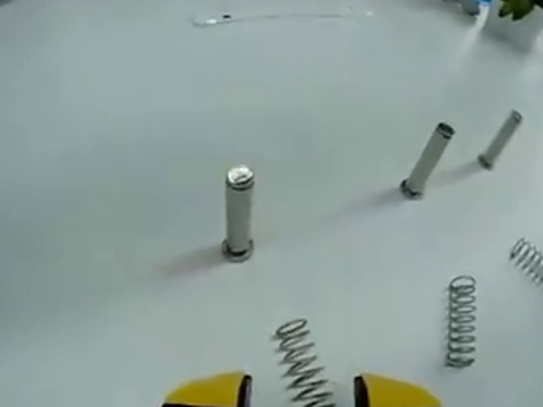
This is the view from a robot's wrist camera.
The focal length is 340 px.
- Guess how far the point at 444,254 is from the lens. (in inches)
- 7.4 in.
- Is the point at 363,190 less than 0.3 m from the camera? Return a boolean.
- True
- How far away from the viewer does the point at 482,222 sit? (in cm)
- 20.9 cm.
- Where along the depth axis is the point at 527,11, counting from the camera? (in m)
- 0.472 m.
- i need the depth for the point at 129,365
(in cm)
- 13.5 cm.
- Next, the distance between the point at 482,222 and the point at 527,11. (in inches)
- 25.2 in.
